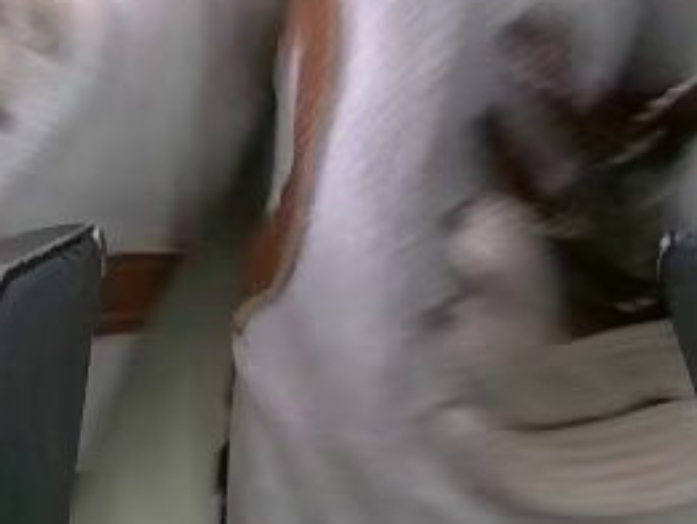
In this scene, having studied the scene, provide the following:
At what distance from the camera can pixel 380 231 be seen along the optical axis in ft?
0.35

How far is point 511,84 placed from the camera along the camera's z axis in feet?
0.34

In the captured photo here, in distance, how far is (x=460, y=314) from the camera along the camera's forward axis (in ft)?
0.36

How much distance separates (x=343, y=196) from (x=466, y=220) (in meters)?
0.01

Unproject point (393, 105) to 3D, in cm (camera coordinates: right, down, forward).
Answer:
(0.4, -1.5, 10.2)

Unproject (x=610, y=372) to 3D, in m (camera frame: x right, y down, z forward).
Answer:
(0.027, 0.011, 0.111)

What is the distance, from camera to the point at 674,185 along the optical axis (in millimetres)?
106

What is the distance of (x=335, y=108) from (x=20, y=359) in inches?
1.68

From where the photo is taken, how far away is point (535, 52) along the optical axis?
3.97 inches

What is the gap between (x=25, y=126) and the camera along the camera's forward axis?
11.6 cm

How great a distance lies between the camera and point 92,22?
0.395 ft

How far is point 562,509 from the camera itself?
0.356 feet

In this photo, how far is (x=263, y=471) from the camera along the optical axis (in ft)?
0.39

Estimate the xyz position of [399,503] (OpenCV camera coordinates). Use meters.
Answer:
(0.005, 0.025, 0.109)
